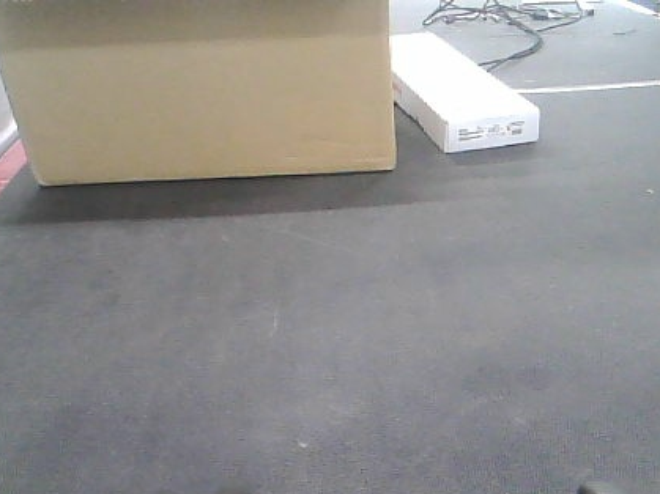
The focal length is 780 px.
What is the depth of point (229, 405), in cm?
58.6
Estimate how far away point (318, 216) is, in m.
0.890
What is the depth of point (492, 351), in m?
0.640
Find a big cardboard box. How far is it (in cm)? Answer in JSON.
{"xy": [129, 90], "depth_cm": 92.5}
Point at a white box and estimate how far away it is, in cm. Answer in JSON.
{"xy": [462, 106], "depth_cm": 109.5}
